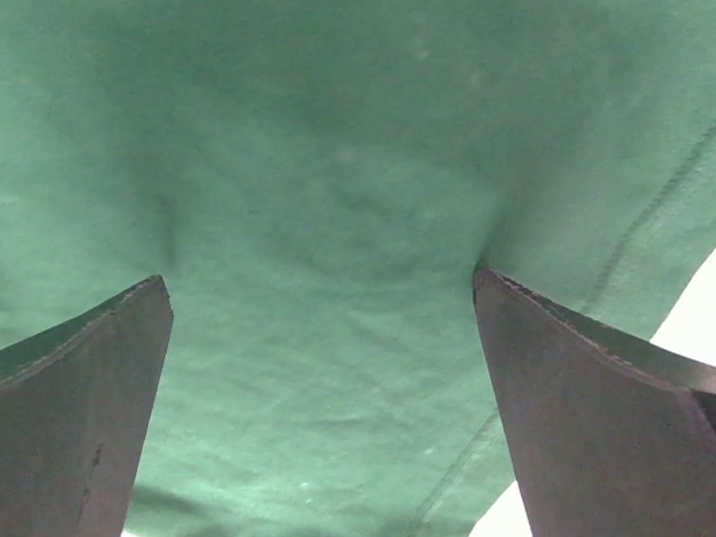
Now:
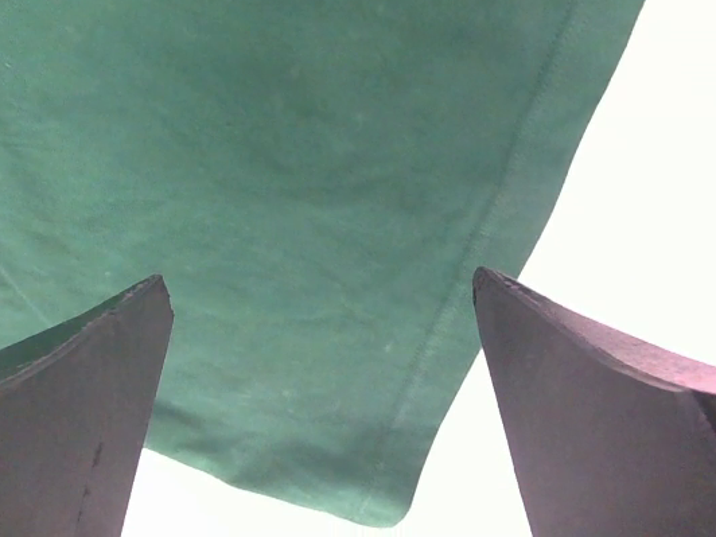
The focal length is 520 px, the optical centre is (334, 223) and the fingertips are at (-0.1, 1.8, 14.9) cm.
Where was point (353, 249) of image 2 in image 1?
[400, 355]
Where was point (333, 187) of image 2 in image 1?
[383, 290]
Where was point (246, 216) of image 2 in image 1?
[271, 315]
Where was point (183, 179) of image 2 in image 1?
[190, 271]
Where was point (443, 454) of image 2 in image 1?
out of view
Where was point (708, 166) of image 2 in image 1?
out of view
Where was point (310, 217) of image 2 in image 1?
[350, 320]
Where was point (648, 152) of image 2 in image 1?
out of view
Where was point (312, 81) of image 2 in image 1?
[368, 167]
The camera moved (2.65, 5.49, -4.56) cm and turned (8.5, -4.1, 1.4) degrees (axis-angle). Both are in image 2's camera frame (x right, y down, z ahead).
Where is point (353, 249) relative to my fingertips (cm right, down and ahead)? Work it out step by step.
Same point in image 1: (400, 355)
Lens distortion: small
With the camera's turn undone = (400, 355) rotated by (-8.5, 4.1, -1.4) degrees = (447, 441)
Shift in y = 441 - 249 = 192 px
Pixels from centre = 441 - 223 = 218 px
Depth = (focal length * move down - pixels from centre * move ahead) / shift = (520 * 5.49 - 218 * (-4.56)) / 192 = (2854.8 - (-994.08)) / 192 = 3848.88 / 192 = 20.0 cm
Right of the camera = (x - centre x) * depth / focal length = (353 - 334) * 20.0 / 520 = 0.7 cm
Down from the camera = (y - centre y) * depth / focal length = (249 - 223) * 20.0 / 520 = 1.0 cm
Offset = (right, down, depth) - fingertips = (0.7, 1.0, 20.0) - (-0.1, 1.8, 14.9) = (0.8, -0.8, 5.1) cm
Between the fingers? no
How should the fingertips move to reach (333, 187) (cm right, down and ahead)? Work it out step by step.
Same point in image 1: (383, 290)
Lens distortion: small
With the camera's turn undone = (383, 290) rotated by (-8.5, 4.1, -1.4) degrees = (426, 370)
Shift in y = 370 - 187 = 183 px
Pixels from centre = 370 - 223 = 147 px
Depth = (focal length * move down - pixels from centre * move ahead) / shift = (520 * 5.49 - 147 * (-4.56)) / 183 = (2854.8 - (-670.32)) / 183 = 3525.12 / 183 = 19.3 cm
Right of the camera = (x - centre x) * depth / focal length = (333 - 334) * 19.3 / 520 = 0.0 cm
Down from the camera = (y - centre y) * depth / focal length = (187 - 223) * 19.3 / 520 = -1.3 cm
Offset = (right, down, depth) - fingertips = (0.0, -1.3, 19.3) - (-0.1, 1.8, 14.9) = (0.1, -3.1, 4.4) cm
Between the fingers? no
